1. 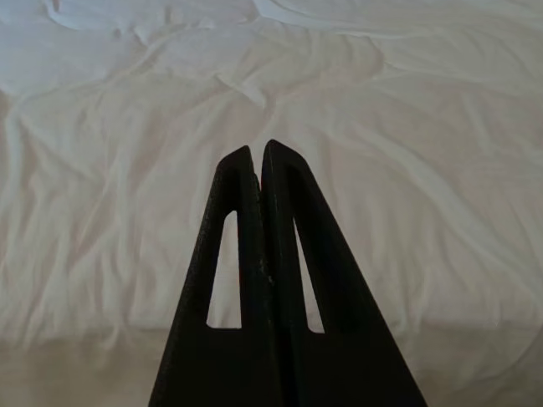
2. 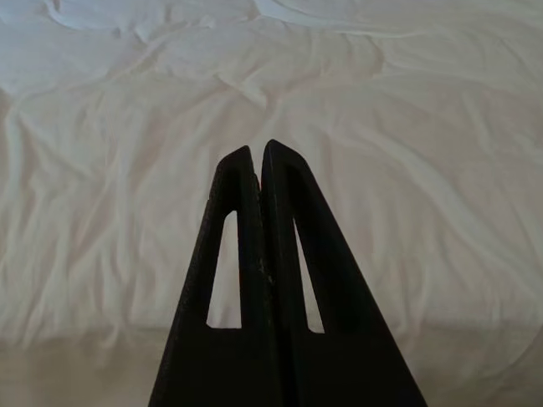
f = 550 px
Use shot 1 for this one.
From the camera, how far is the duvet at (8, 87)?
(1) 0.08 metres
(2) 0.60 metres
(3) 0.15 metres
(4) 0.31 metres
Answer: 2
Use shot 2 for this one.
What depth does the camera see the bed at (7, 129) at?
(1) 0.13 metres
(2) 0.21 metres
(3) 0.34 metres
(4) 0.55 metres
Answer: 4
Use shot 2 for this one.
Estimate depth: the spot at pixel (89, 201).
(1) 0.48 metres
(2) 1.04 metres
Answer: 1
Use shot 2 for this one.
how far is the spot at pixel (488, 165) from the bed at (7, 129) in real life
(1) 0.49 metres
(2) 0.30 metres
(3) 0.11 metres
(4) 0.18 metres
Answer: 1
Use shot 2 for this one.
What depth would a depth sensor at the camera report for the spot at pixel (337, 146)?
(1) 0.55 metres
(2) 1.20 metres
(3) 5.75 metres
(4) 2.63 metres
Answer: 1
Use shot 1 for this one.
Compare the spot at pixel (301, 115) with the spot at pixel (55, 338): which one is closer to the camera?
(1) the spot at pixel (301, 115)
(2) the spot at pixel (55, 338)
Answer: 2
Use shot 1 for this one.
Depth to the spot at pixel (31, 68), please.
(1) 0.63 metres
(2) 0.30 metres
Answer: 1
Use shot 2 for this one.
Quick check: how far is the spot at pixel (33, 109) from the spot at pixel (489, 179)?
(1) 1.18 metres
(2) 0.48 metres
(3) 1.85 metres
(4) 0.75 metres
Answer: 2
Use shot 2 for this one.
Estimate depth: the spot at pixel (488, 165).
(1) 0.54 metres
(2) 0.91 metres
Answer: 1
